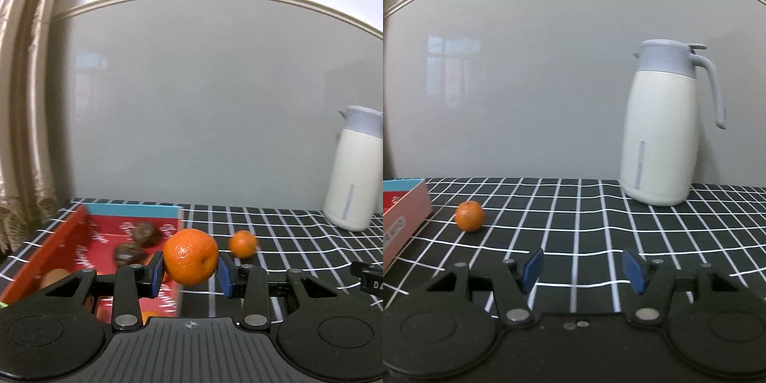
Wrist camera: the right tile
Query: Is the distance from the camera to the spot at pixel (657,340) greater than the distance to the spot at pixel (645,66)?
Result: No
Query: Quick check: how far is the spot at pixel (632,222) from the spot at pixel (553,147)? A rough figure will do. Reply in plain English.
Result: Around 24 cm, point to point.
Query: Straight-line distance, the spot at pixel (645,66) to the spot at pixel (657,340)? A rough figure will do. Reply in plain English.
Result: My estimate is 33 cm.
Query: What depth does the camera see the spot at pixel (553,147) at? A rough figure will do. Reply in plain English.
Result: Approximately 45 cm.
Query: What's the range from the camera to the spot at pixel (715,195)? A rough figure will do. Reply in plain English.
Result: The depth is 37 cm.
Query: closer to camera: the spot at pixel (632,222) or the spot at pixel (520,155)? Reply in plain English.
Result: It looks like the spot at pixel (632,222) is nearer.
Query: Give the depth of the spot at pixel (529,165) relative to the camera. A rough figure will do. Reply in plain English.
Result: The camera is 46 cm from the spot at pixel (529,165).
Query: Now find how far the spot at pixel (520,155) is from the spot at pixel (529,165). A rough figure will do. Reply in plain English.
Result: Looks like 3 cm.
